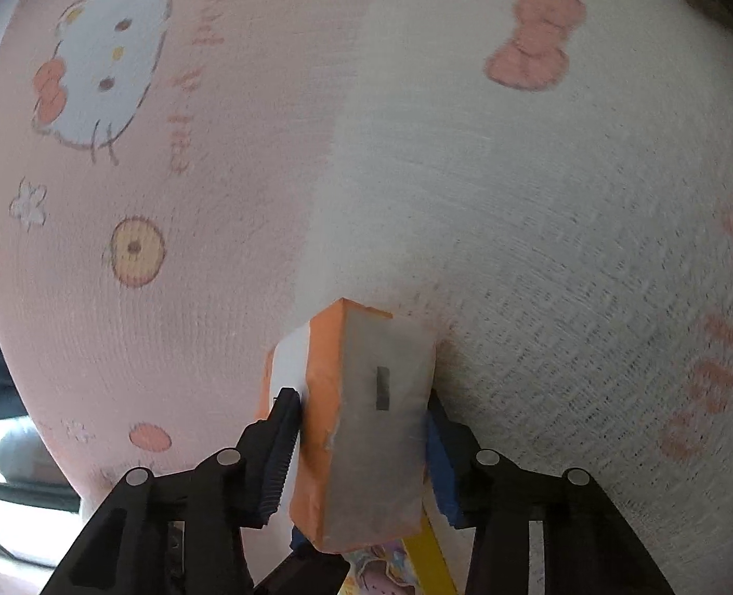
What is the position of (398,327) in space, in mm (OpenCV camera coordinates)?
(11, 11, 111)

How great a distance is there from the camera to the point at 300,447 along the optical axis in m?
0.107

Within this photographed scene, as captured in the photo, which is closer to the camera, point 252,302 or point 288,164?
point 288,164

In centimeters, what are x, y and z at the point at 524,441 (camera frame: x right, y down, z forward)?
(5.8, 5.1, 9.8)

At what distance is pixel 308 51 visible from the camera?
17.6 cm

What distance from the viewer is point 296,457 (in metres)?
0.107

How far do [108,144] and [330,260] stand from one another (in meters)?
0.215

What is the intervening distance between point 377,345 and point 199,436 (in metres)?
0.356

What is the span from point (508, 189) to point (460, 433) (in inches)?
3.43

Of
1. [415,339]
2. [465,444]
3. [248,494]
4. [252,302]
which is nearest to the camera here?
[248,494]

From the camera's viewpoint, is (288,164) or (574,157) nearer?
(574,157)

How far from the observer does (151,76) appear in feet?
0.530

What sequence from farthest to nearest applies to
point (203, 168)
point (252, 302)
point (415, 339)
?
point (252, 302) → point (203, 168) → point (415, 339)

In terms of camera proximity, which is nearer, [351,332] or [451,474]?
[451,474]

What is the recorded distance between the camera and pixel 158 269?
237mm

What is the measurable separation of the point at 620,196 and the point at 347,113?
0.590ft

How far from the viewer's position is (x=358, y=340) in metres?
0.104

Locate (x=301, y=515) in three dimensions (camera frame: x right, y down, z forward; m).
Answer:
(-0.023, 0.078, 0.094)

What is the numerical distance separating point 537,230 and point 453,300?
0.048 meters

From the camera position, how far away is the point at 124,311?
24.5 cm

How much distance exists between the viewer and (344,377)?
9.9 cm

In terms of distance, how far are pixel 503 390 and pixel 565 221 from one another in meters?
0.064

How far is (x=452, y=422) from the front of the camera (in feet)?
0.324
